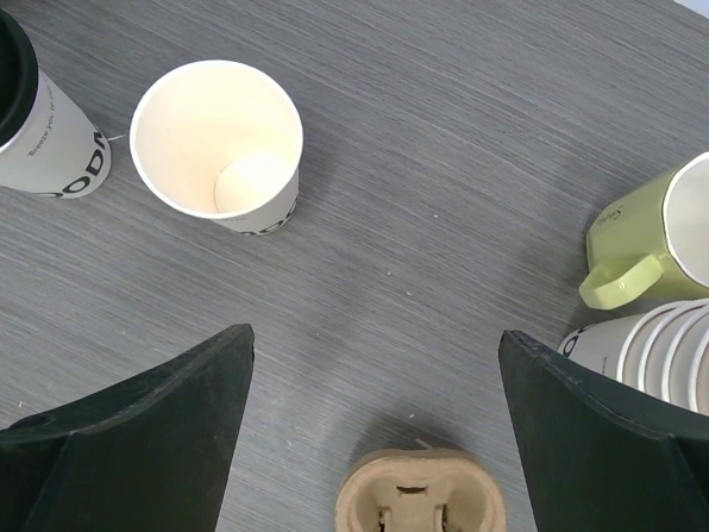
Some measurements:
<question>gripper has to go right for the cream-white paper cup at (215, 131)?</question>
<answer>No</answer>
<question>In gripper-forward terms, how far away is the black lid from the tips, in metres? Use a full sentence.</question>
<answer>The remaining forward travel before the fingers are even with the black lid is 0.146 m.</answer>
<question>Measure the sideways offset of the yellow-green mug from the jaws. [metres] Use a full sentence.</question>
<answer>The left/right gap between the gripper fingers and the yellow-green mug measures 0.223 m to the right.</answer>
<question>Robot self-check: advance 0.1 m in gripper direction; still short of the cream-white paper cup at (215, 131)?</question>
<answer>Yes</answer>
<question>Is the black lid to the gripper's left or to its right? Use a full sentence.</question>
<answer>For alignment with the black lid, the direction of travel is left.</answer>
